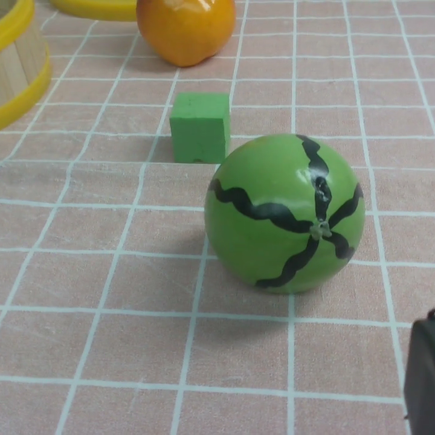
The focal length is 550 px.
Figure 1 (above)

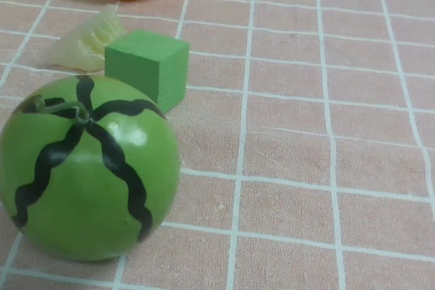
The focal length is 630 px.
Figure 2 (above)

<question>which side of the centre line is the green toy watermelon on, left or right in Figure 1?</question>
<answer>right</answer>
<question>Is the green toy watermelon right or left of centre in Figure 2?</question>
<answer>left</answer>
